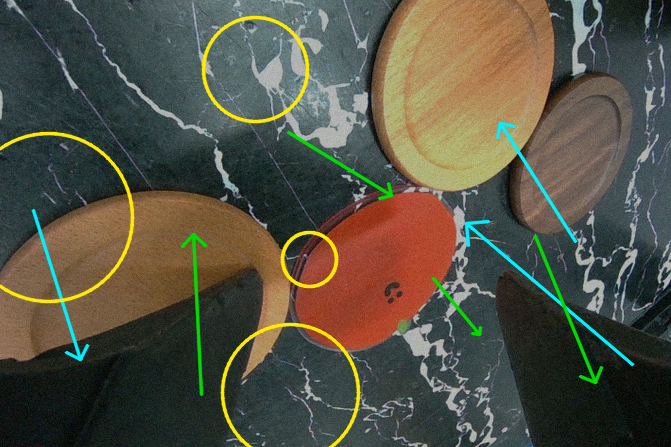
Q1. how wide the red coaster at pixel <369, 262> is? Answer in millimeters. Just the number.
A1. 86

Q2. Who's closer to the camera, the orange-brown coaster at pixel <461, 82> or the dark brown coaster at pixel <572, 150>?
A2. orange-brown coaster

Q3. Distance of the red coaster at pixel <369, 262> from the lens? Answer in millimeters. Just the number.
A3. 182

